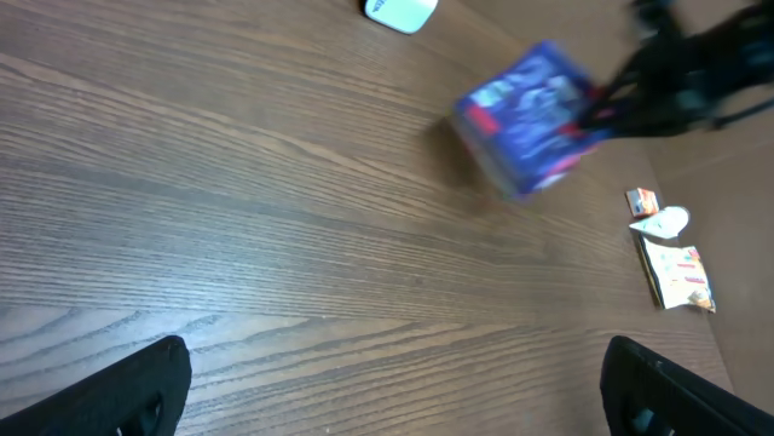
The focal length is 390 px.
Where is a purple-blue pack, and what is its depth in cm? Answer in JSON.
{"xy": [514, 116], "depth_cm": 39.9}
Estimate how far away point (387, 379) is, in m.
0.333
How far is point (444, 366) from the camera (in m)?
0.372
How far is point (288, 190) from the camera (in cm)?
33.9
